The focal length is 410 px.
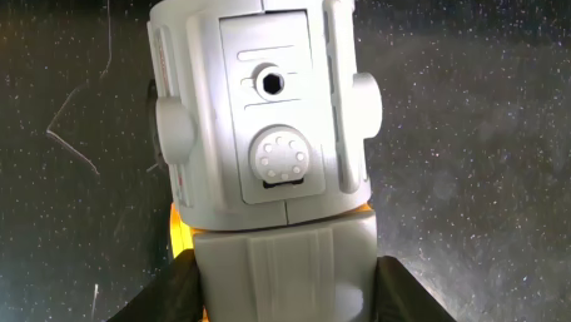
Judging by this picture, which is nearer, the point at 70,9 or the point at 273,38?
the point at 273,38

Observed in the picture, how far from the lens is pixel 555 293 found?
177mm

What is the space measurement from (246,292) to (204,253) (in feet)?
0.040

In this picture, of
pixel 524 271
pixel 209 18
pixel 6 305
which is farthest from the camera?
pixel 524 271

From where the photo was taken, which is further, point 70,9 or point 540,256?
point 540,256

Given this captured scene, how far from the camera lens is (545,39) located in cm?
17.5

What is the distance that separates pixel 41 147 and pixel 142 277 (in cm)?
5.9

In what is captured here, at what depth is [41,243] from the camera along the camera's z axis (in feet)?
0.457

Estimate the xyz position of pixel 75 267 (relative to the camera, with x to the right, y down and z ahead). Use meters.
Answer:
(-0.075, 0.038, 0.141)

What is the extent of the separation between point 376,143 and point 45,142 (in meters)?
0.123

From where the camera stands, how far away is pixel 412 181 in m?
0.165

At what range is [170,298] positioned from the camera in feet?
0.241

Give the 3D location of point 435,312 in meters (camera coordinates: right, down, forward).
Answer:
(0.026, 0.026, 0.071)

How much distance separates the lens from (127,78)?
0.145m

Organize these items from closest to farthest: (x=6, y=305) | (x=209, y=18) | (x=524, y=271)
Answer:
1. (x=209, y=18)
2. (x=6, y=305)
3. (x=524, y=271)

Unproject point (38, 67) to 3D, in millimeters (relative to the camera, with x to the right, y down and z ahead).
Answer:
(-88, -33, 139)

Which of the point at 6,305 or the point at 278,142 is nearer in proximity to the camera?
the point at 278,142

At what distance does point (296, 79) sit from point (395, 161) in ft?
0.300

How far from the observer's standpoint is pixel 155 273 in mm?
146

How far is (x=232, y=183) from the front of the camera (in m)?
0.083

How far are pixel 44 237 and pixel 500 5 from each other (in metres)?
0.200

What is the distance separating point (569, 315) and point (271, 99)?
0.574 feet

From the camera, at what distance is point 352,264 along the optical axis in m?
0.088
